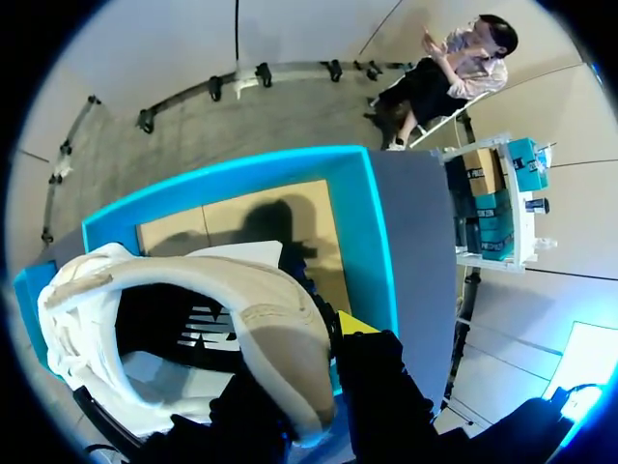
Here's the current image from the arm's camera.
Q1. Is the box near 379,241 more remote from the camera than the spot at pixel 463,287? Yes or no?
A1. no

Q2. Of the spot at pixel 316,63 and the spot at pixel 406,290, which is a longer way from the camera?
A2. the spot at pixel 316,63

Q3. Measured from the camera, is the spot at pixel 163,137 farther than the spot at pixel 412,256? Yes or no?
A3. yes

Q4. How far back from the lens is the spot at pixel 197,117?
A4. 35.8 inches

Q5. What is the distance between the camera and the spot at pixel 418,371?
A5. 17.1 inches

